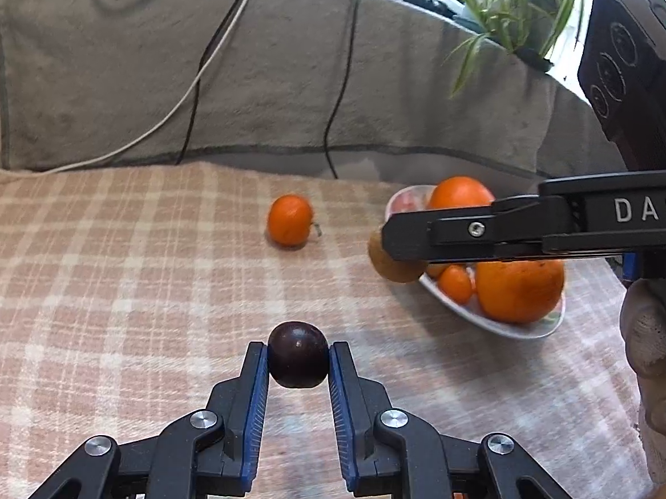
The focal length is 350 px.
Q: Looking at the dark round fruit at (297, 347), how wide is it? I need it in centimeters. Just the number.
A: 2.1
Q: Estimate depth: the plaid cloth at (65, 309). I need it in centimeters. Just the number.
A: 18.0
